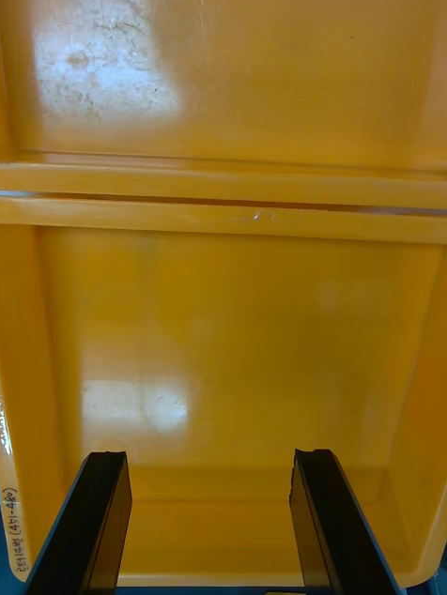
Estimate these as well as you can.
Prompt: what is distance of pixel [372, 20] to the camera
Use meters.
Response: about 0.224 metres

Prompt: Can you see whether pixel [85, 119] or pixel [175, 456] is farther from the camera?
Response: pixel [175, 456]

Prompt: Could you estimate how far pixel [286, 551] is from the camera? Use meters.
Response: about 0.318 metres

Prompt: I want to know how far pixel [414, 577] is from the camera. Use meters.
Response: about 0.315 metres

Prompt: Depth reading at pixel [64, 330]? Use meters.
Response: about 0.286 metres

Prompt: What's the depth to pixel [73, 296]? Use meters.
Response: about 0.276 metres

